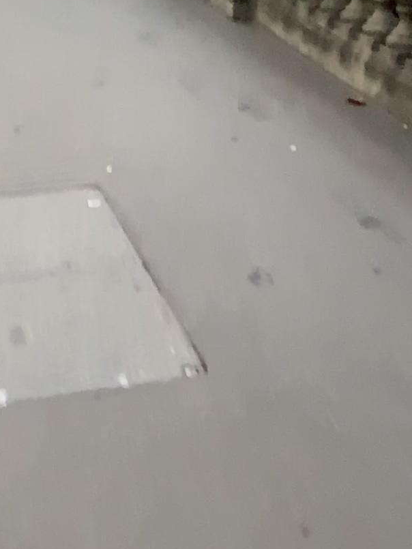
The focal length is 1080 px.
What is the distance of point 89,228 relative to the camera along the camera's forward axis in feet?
11.5

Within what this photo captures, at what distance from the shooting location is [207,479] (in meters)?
2.28

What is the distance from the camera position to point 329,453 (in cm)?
236

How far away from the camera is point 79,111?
4556 millimetres

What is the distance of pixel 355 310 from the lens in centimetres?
297

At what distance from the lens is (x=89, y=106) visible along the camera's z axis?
15.1 ft

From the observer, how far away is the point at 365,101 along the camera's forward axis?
15.5 ft

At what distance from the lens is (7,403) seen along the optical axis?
2.54 metres
